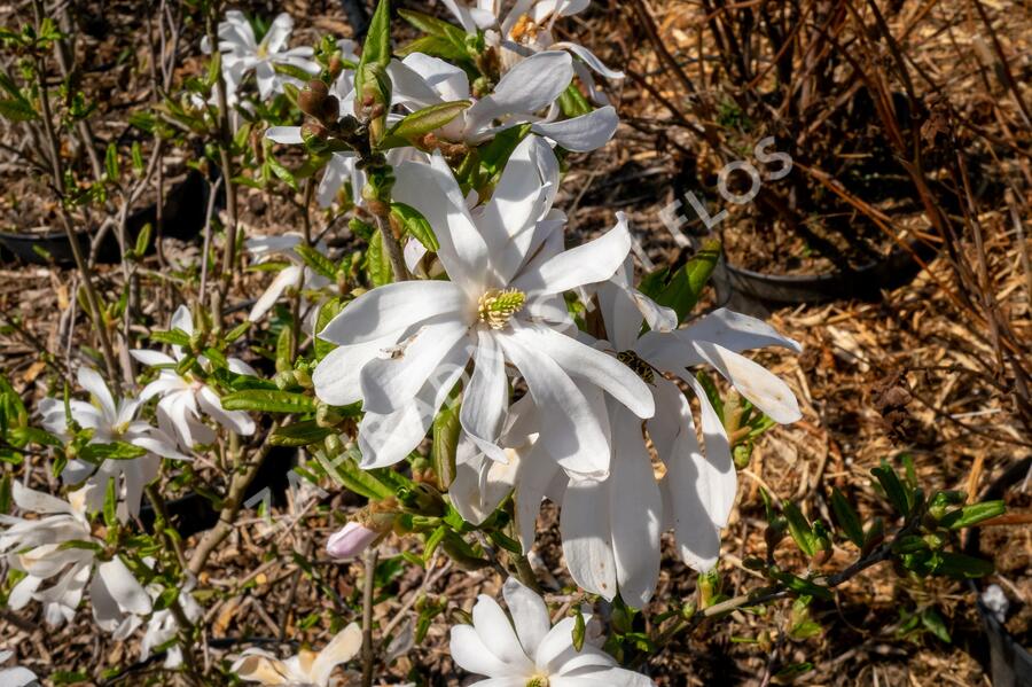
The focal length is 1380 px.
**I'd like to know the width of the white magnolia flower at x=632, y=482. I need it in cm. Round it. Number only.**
10

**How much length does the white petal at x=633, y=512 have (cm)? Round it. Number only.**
6

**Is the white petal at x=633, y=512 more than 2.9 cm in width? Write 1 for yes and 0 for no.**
0

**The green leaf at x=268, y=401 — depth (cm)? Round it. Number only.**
46

